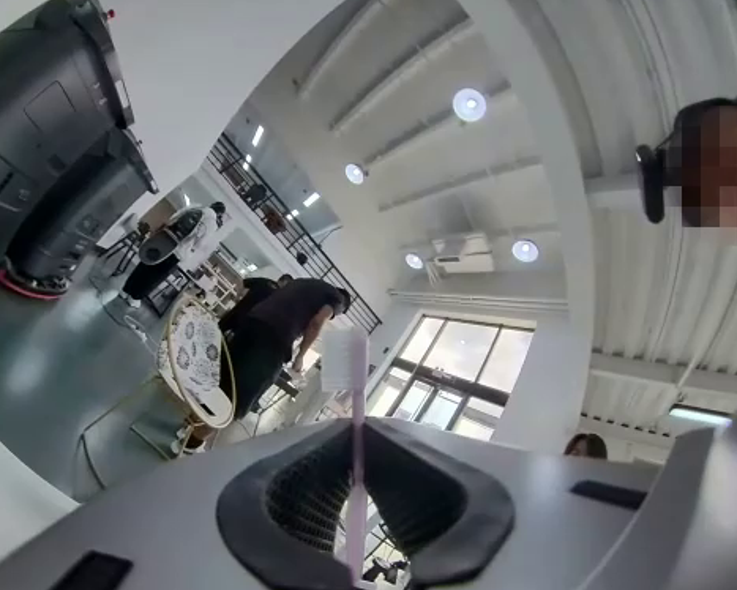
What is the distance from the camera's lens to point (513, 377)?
14.936 ft

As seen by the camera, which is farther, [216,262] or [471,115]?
[216,262]

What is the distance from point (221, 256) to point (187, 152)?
10.613 ft

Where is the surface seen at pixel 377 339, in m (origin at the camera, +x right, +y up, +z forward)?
(0.299, -1.400, 7.337)

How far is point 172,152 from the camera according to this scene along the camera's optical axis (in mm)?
2046

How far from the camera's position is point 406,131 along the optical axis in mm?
5235

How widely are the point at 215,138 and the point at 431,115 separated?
14.454 feet

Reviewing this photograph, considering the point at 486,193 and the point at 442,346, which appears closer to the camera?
the point at 486,193

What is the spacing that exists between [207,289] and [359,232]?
15.024ft

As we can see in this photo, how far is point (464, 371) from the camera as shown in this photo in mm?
5404

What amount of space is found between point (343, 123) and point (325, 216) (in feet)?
9.575

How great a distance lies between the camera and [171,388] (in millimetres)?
615

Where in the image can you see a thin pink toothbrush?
(357,445)

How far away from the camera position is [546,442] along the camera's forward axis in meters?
3.060

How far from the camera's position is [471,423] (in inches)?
175.41

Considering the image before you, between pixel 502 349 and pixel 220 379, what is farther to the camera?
pixel 502 349

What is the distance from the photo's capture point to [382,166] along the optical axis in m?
6.206

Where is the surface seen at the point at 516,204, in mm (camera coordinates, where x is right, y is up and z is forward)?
(3273, 2020, 4695)
